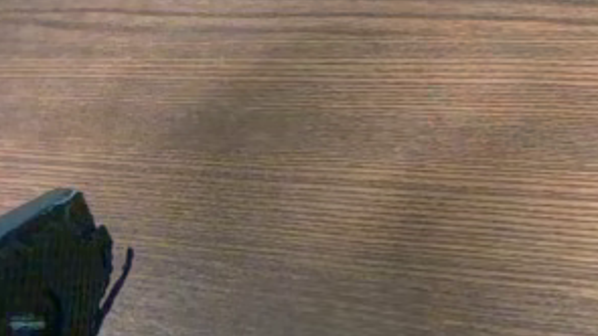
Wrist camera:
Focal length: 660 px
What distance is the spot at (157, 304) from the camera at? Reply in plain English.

About 0.262 meters from the camera.

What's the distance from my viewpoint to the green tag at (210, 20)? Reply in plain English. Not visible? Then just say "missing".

missing

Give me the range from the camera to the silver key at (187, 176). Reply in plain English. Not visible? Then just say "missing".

missing

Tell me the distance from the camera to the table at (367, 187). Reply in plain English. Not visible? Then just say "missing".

0.252 meters from the camera.

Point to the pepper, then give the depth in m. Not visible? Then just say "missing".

missing

